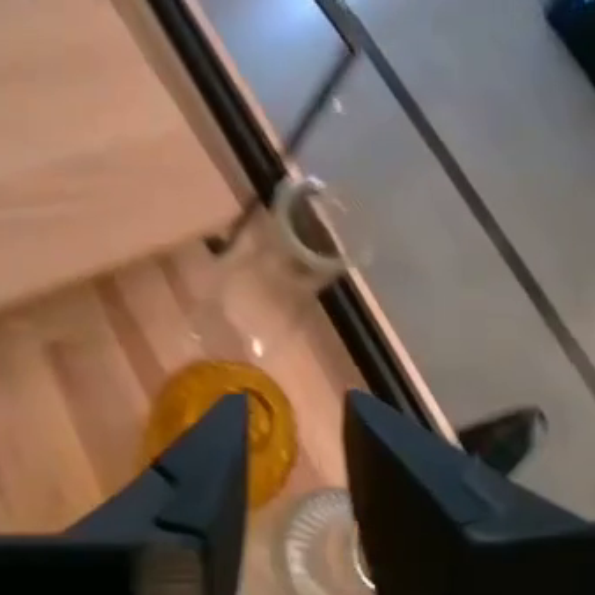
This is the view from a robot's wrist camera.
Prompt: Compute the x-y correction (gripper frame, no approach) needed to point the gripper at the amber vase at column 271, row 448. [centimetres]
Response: right: 0.1 cm, then down: 8.5 cm

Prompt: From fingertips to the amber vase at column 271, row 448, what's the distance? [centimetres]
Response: 14.5 cm

